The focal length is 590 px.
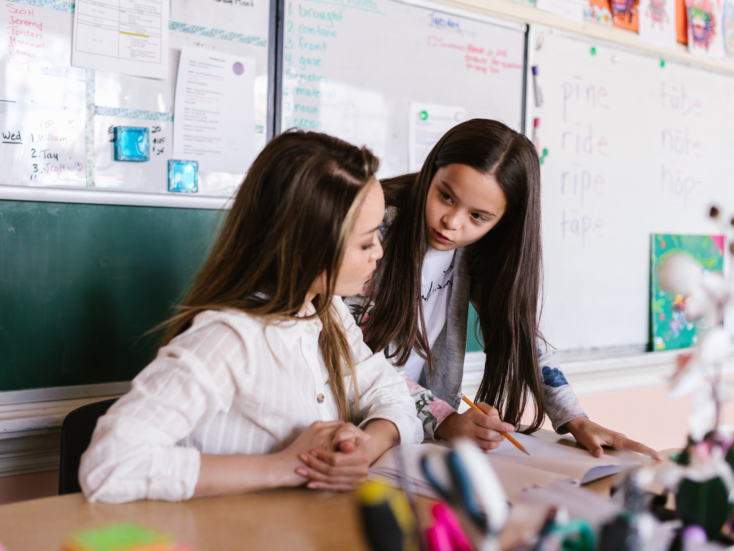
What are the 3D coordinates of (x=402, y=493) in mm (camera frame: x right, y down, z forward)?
(42, 257, 688)

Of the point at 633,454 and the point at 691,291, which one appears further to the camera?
the point at 633,454

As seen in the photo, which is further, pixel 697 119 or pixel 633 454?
pixel 697 119

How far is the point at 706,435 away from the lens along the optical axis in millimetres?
443

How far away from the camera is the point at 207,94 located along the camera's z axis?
4.93 feet

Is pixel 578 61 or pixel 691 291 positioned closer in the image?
pixel 691 291

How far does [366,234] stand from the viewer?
82 cm

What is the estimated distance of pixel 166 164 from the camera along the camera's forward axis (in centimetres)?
146

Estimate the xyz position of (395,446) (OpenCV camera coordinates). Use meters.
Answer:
(0.04, 0.25, 0.86)

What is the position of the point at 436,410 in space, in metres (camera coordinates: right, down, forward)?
(0.12, 0.23, 1.01)

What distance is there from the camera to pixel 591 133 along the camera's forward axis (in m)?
2.28

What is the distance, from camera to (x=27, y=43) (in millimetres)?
1290

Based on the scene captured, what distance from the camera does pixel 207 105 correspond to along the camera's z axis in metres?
1.51

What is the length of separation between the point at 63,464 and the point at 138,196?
72 centimetres

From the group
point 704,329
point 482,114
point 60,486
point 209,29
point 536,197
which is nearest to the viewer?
point 60,486

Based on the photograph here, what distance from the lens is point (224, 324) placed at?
2.47ft

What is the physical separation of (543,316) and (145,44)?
162cm

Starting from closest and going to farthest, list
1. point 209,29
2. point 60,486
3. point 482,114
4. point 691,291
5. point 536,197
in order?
point 691,291
point 60,486
point 536,197
point 209,29
point 482,114

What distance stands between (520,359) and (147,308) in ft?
2.98

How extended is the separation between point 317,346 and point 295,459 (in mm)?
238

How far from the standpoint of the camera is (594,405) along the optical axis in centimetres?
233

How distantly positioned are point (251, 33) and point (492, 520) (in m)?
1.53

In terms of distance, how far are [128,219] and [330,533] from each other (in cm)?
108
